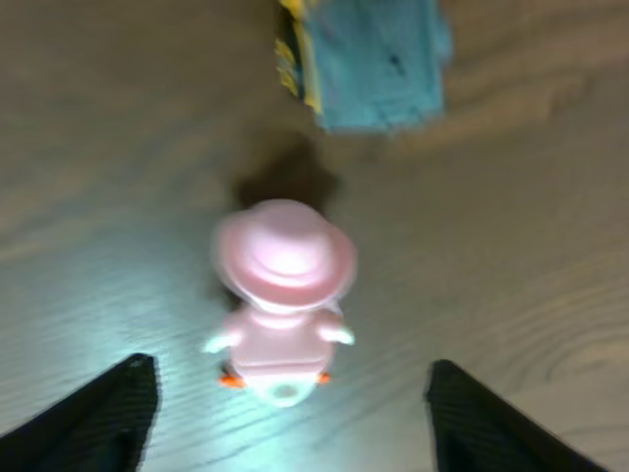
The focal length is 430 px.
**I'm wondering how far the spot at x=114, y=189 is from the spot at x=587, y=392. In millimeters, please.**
337 mm

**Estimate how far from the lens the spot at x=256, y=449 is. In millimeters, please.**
273 mm

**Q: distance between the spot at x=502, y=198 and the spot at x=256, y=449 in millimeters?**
218 mm

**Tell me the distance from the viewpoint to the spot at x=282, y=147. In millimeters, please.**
222 mm

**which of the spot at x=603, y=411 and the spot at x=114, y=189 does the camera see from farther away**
the spot at x=603, y=411

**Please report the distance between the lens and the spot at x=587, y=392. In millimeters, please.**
308 mm

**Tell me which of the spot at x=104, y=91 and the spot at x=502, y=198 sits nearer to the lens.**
the spot at x=104, y=91

